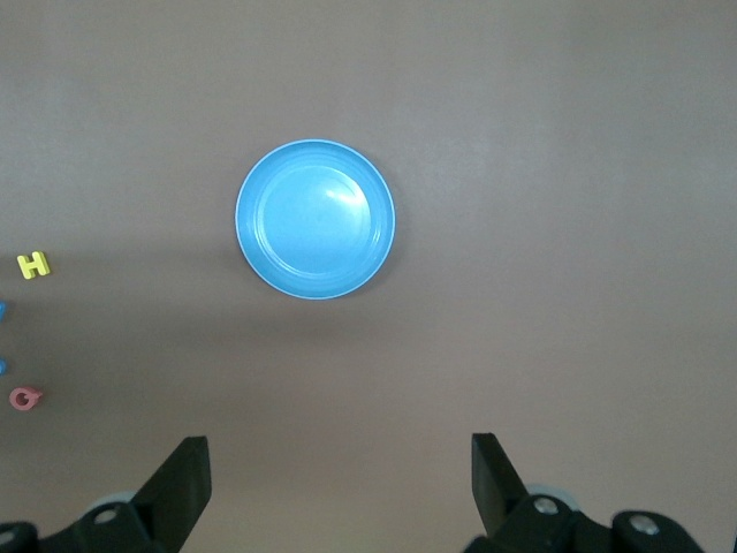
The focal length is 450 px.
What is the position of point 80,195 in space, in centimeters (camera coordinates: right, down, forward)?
(-37.4, -10.7, 56.8)

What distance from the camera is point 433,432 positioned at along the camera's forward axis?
61.6 centimetres

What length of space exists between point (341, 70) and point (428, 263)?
26.4 cm

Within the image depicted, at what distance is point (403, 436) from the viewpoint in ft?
2.024

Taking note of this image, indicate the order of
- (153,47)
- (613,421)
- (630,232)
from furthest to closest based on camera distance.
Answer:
(613,421)
(630,232)
(153,47)

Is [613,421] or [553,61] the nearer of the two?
[553,61]

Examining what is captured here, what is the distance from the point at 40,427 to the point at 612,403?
795mm

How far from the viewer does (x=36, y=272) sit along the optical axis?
0.580 metres

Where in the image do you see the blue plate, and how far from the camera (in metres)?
(313,220), 0.570 metres

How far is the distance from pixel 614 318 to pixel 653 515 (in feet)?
1.851

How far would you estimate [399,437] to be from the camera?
2.025ft

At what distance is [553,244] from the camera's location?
0.580m

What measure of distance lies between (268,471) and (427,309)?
32.0cm

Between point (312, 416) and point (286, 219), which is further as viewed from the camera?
point (312, 416)

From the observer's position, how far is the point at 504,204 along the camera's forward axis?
572 millimetres

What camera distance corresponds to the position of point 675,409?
2.016 feet

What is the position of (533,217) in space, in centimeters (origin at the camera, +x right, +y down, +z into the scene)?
(21.0, -7.9, 57.5)

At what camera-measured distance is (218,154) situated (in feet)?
1.844
